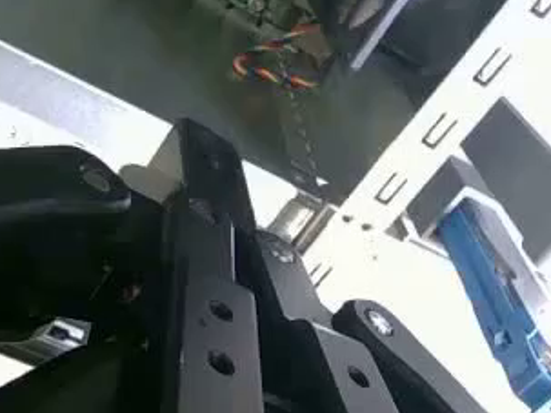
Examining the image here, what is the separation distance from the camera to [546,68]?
38.6 cm

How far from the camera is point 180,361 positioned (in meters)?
0.08

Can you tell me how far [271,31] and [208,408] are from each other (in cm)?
30.0

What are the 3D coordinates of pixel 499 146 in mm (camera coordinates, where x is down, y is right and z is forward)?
(-28, 100, 343)

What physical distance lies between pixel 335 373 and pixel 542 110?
1.128 ft

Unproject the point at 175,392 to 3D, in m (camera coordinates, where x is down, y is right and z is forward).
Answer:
(0.019, -0.010, 0.074)

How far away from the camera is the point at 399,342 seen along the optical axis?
115mm

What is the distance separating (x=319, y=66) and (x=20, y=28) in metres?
0.13

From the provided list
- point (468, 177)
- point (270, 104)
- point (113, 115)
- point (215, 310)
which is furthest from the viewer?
point (468, 177)

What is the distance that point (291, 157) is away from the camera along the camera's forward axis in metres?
0.25

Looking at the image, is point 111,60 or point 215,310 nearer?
point 215,310

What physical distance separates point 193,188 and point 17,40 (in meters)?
0.11

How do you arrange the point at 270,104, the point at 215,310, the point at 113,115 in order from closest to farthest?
1. the point at 215,310
2. the point at 113,115
3. the point at 270,104

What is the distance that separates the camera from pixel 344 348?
100 millimetres

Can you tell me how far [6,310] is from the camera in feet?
0.33

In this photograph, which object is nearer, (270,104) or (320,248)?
(320,248)

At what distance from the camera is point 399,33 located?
0.21 meters

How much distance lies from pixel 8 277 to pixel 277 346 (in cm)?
3.9

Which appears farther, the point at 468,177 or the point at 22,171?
the point at 468,177

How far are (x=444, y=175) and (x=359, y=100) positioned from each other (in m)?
0.15

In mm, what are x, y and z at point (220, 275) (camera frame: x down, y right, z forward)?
(10, -8, 102)

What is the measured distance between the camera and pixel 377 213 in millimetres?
224

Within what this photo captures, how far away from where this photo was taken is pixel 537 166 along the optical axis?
1.024 ft
